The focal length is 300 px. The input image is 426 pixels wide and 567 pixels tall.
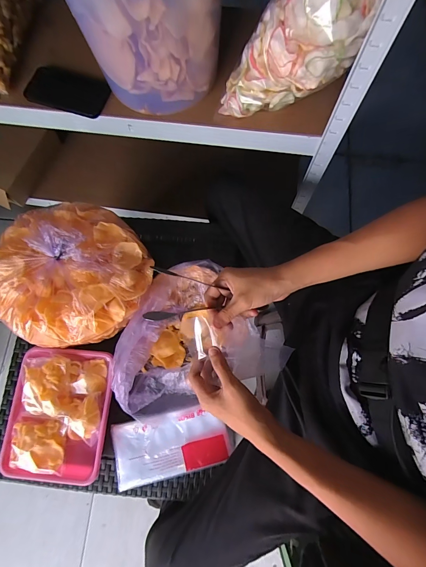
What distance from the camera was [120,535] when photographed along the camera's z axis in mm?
903

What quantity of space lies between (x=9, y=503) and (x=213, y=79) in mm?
1278

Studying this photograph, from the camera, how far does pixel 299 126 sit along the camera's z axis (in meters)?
0.772

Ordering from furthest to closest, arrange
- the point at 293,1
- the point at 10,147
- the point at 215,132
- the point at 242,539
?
1. the point at 10,147
2. the point at 215,132
3. the point at 242,539
4. the point at 293,1

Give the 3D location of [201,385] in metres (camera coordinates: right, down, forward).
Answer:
(-0.015, 0.139, 0.404)

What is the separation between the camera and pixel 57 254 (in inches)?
20.25

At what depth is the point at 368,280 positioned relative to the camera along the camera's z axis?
0.411 metres

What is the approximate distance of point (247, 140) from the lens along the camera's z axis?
0.573 meters

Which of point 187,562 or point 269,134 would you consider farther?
point 269,134

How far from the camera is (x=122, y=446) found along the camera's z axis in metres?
0.548

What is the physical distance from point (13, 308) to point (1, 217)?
0.877 m

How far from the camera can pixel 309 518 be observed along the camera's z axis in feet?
1.354

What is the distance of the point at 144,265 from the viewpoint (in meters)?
0.554

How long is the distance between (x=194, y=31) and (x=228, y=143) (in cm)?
18.1

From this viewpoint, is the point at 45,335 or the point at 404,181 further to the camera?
the point at 404,181

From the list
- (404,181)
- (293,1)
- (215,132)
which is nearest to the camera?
(293,1)

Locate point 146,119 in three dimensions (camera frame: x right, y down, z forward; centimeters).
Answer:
(-12.6, -31.1, 56.4)

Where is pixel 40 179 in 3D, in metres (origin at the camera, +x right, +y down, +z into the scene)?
(-0.538, -0.324, 0.931)

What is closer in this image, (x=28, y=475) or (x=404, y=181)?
(x=28, y=475)

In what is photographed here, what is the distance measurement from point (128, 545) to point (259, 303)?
96.5cm

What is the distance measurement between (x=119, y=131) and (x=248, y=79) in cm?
27.1

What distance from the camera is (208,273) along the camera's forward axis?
584mm

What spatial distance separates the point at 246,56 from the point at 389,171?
38.24 inches
